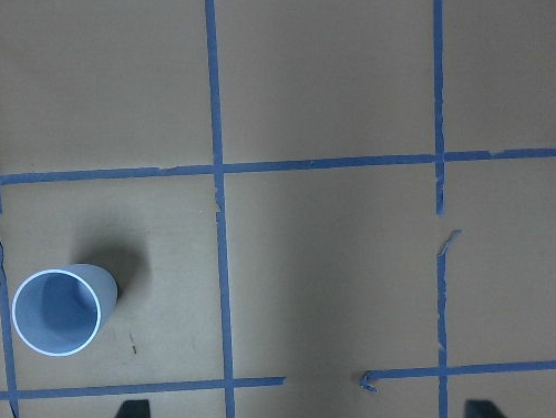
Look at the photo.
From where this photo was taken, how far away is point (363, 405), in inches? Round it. 23 in.
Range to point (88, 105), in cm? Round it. 55 cm.
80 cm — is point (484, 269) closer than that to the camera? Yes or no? Yes.
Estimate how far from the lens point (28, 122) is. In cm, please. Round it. 54 cm.
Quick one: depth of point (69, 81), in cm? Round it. 54 cm.
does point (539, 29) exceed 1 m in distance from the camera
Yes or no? No.
